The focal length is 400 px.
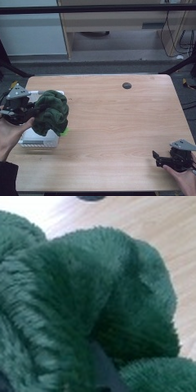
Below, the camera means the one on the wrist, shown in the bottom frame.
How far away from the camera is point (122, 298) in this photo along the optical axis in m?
0.113

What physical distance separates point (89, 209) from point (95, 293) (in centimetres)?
46.2

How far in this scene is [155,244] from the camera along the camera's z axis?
519 millimetres

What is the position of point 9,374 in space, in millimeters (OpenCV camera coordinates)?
(-18, 17, 80)

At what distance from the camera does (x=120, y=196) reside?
0.577m

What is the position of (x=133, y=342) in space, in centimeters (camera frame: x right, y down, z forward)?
(1.0, 1.4, 11.9)

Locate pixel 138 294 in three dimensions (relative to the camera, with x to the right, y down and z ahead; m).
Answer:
(0.011, 0.001, 0.118)

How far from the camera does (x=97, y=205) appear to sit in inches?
21.94

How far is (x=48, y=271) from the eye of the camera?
0.090 metres

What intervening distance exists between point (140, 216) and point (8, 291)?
482 millimetres

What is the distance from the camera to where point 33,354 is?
81 mm

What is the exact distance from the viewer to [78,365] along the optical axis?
0.267ft

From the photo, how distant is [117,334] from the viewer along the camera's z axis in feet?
0.381

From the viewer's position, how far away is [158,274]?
12.8 centimetres
